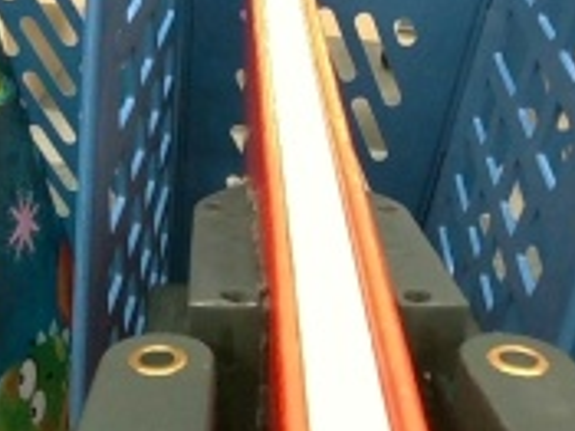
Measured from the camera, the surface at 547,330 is 127 mm away.
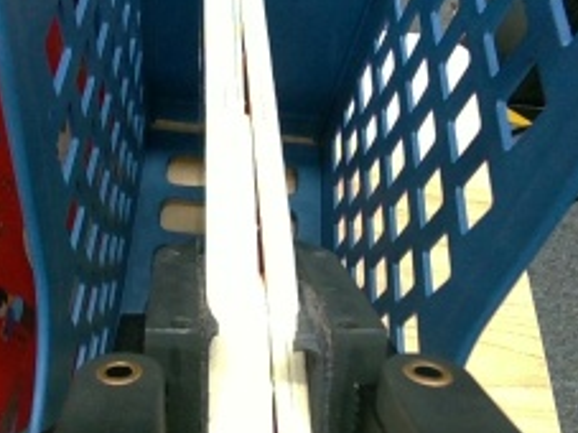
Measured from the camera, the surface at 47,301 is 100 mm away.
